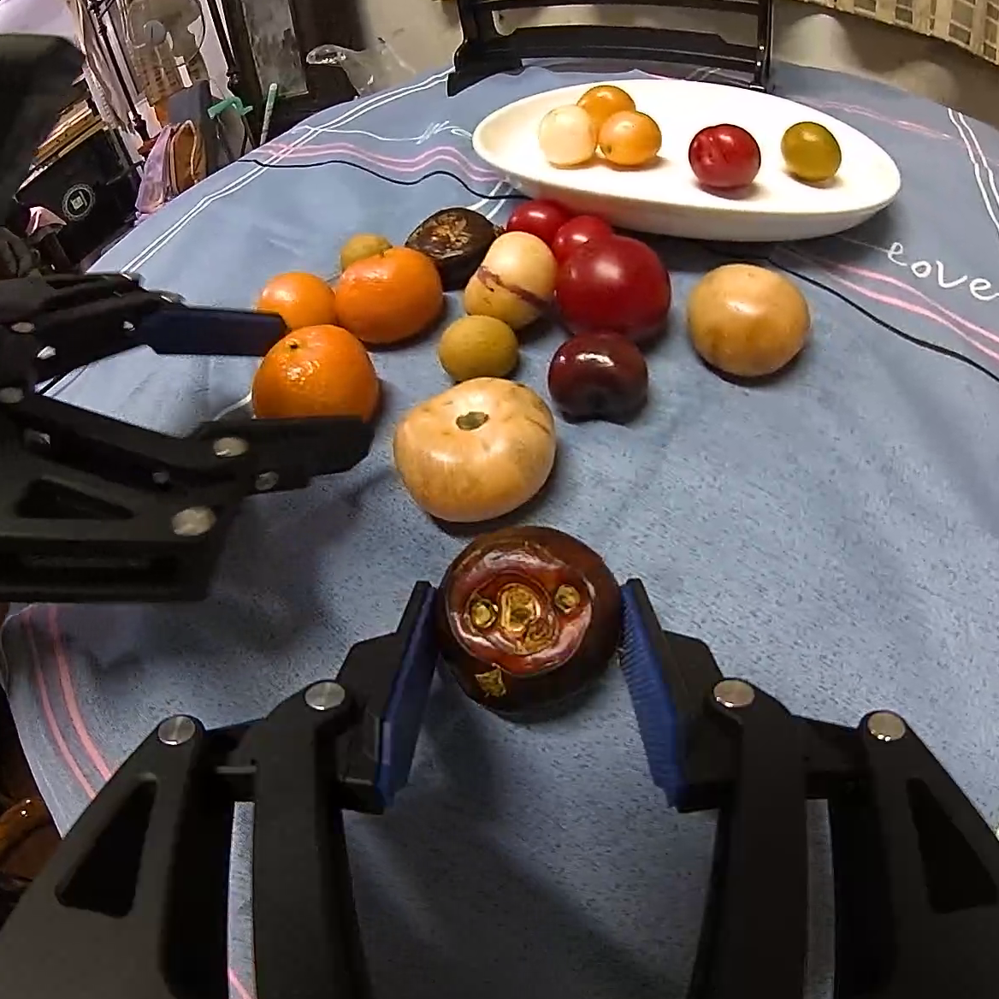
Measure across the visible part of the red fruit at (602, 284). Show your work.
Real size ≈ 4.0 cm
Opposite edges: (557, 277), (671, 295)
Apparent size = √((671 − 557)² + (295 − 277)²) = 115 px
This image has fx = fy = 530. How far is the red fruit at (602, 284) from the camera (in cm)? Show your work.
Distance = focal length × real size ÷ apparent size = 530 × 4.0 ÷ 115 = 18.4 cm
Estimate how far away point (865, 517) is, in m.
0.13
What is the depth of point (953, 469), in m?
0.14
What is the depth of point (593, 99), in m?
0.29
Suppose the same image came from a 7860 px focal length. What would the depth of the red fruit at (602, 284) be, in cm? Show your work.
Distance = focal length × real size ÷ apparent size = 7860 × 4.0 ÷ 115 = 273.4 cm
